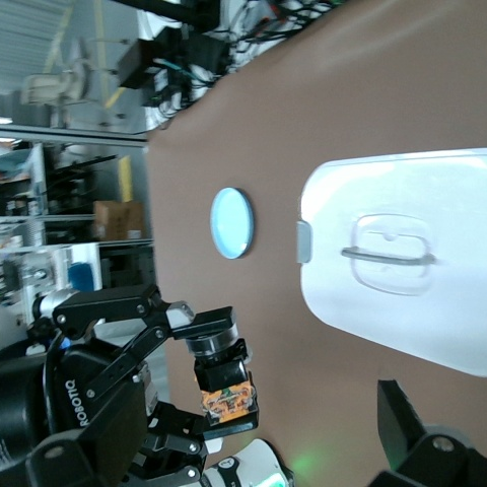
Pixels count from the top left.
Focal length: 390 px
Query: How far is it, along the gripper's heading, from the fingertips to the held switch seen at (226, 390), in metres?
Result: Close to 0.100 metres.
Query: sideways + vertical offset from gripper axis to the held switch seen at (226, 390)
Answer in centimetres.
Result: To line the gripper up with the held switch seen at (226, 390) in its own frame, it should move 3.0 centimetres left and 5.2 centimetres down.
